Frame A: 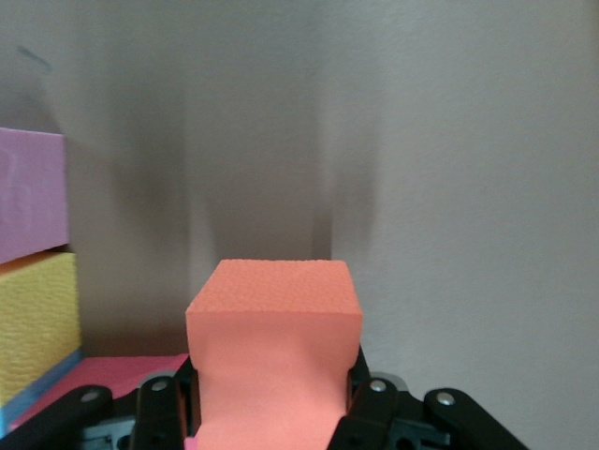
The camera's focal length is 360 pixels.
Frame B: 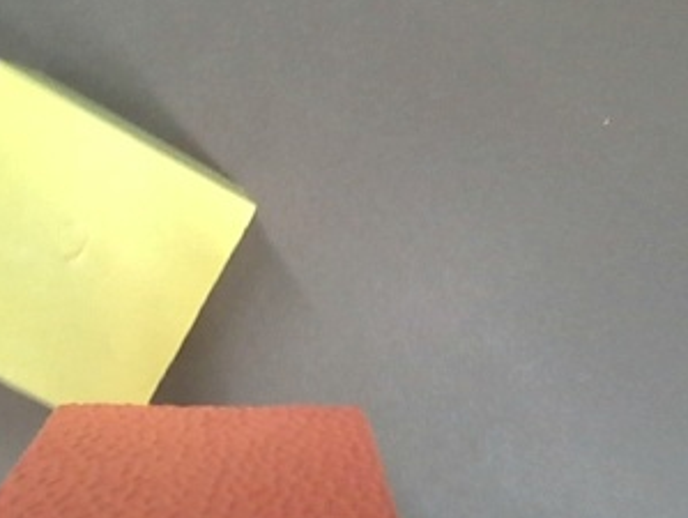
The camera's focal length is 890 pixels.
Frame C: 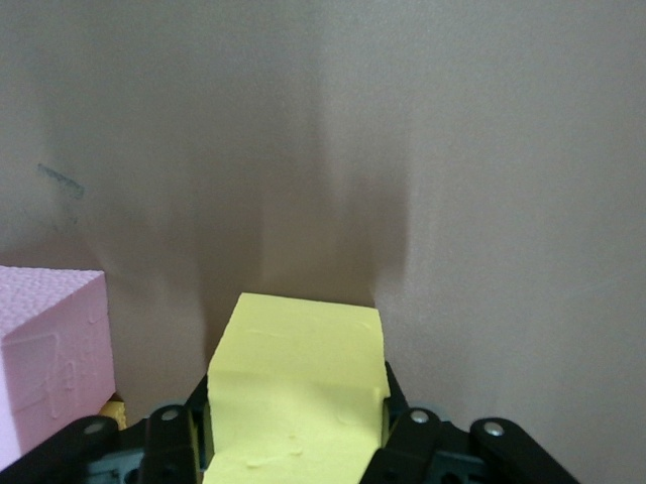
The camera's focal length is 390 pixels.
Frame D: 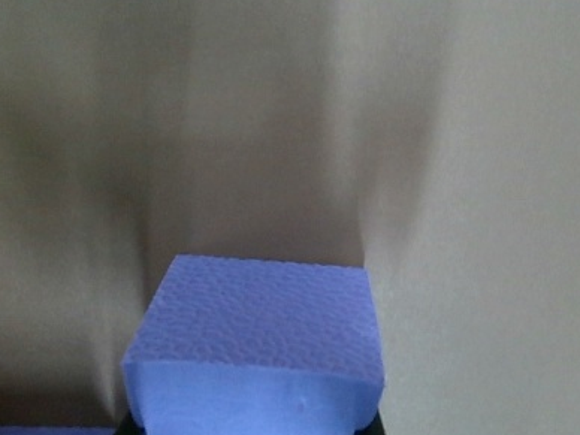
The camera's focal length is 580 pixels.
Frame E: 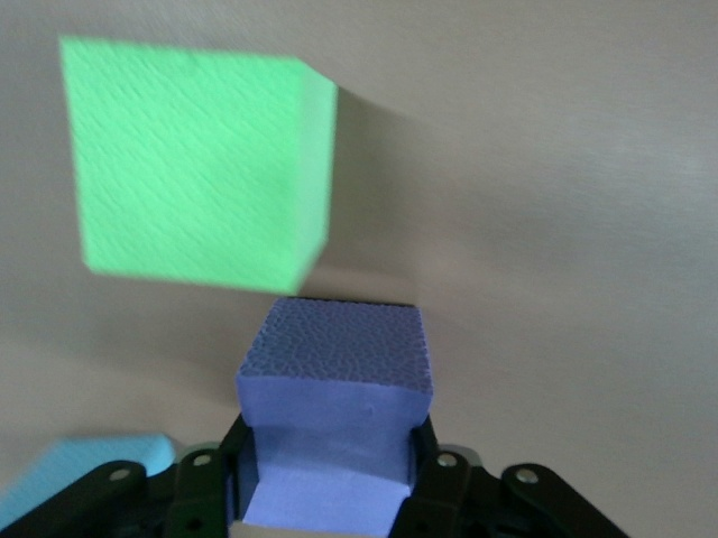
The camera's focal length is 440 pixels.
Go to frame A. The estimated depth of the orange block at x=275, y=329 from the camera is 12.1 centimetres.
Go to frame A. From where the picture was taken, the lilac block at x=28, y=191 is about 18.1 centimetres away.
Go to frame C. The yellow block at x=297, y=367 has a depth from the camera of 12.6 centimetres.
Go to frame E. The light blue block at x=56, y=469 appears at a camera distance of 20.3 centimetres.
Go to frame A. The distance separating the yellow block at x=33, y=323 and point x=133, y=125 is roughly 11.7 centimetres.
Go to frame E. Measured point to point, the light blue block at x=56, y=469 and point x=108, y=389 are 4.2 centimetres apart.
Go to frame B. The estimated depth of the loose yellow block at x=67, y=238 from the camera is 18.5 centimetres.
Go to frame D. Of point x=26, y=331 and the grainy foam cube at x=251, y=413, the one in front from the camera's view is the grainy foam cube at x=251, y=413.
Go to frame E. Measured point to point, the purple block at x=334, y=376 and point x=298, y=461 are 3.5 centimetres apart.
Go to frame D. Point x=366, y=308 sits 15.3 centimetres from the camera.
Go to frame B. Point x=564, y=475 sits 27.8 centimetres from the camera.
